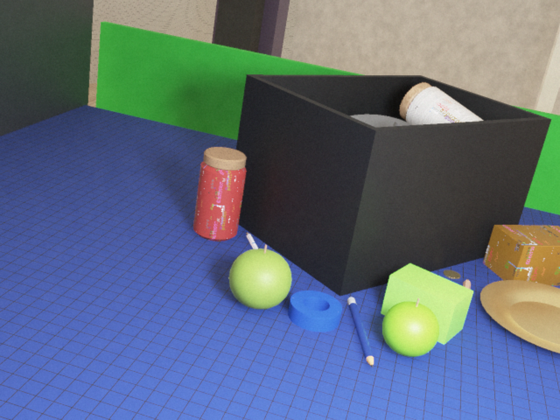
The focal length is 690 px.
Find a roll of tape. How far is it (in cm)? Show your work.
Location: (321, 314)
Endpoints: (289, 306), (339, 316)
Size in pixels = sqrt((339 - 289)**2 + (316 - 306)**2) = 51 px
Actual size ~ 5.8 cm
Depth = focal length * actual size / size in pixels = 690 * 5.8 / 51 = 78.5 cm
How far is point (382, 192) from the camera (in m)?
0.844
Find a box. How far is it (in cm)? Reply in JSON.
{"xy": [525, 253], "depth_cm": 96.2}
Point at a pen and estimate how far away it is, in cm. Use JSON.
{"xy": [360, 332], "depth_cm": 78.3}
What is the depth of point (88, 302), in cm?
76.7
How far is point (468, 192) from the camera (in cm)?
96.3
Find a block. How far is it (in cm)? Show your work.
Location: (431, 295)
Endpoints: (388, 286), (464, 320)
Size in pixels = sqrt((464 - 388)**2 + (320 - 286)**2) = 83 px
Actual size ~ 9.9 cm
Depth = focal length * actual size / size in pixels = 690 * 9.9 / 83 = 82.3 cm
